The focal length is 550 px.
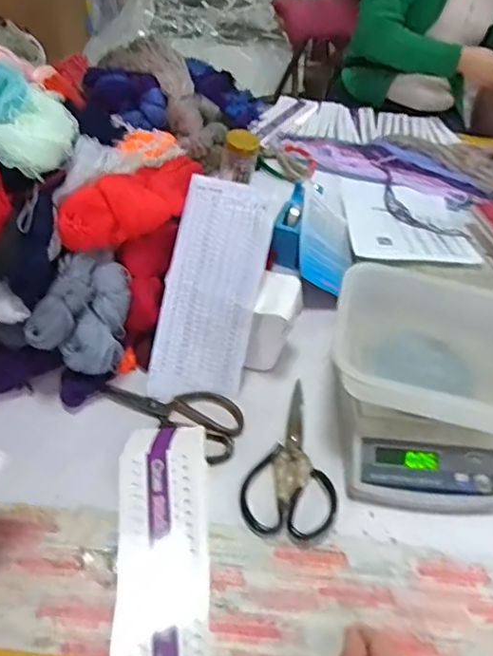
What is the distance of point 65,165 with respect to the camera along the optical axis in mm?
672

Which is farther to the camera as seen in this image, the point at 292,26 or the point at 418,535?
the point at 292,26

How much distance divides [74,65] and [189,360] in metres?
0.881

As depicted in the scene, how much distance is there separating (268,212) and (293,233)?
7.34 inches

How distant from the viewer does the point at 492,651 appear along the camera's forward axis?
56.2 centimetres

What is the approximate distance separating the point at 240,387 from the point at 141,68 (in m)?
0.682

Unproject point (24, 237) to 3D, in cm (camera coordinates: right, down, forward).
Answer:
(-25.8, -10.5, 63.2)

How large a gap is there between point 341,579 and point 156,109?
2.811 ft

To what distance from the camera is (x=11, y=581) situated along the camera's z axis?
552mm

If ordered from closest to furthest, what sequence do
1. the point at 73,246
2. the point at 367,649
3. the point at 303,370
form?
the point at 367,649, the point at 73,246, the point at 303,370

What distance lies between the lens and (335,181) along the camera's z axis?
3.769 feet

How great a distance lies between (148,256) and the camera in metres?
0.724

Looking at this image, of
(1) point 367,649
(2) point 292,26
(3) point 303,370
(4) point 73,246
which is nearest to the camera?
(1) point 367,649

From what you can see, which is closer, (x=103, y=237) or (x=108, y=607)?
(x=108, y=607)

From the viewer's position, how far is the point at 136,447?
0.655 meters

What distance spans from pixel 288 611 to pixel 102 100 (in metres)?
0.927

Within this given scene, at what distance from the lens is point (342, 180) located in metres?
1.153

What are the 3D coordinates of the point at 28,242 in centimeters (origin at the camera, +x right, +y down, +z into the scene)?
(-25.4, -10.0, 63.6)

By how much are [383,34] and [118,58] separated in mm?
619

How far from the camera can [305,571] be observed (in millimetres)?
591

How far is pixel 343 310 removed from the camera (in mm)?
677

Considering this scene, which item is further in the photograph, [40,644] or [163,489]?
[163,489]

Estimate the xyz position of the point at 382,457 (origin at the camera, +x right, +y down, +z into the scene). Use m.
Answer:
(0.162, 0.154, 0.656)
